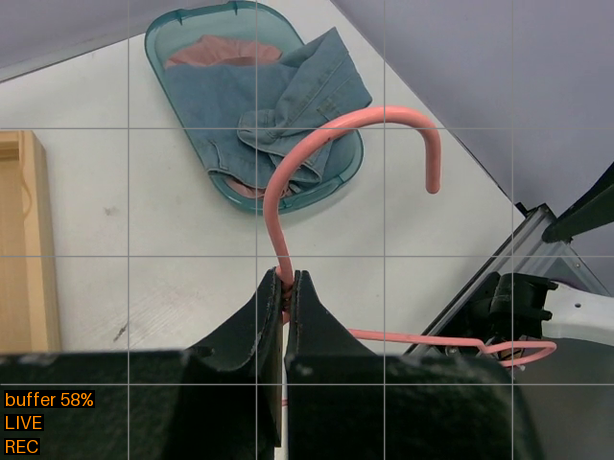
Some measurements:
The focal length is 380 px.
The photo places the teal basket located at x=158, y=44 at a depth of 56.9 cm.
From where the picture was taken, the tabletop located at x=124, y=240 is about 53.1 cm away.
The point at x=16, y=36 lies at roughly 55.6 cm from the camera.
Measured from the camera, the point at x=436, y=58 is 76.9 cm away.
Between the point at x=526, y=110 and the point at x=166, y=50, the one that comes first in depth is the point at x=166, y=50.
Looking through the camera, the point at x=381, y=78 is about 78.5 cm away.
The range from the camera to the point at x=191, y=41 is 61.2 cm.
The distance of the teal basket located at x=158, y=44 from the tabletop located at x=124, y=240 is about 30.1 cm.
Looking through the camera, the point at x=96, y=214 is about 53.3 cm away.
